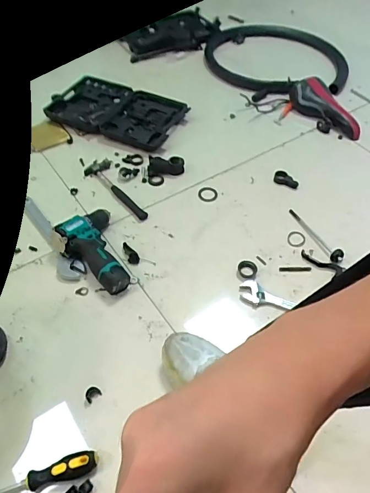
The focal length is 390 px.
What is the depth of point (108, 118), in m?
1.118
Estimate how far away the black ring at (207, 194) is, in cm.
99.9
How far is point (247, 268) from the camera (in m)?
0.852
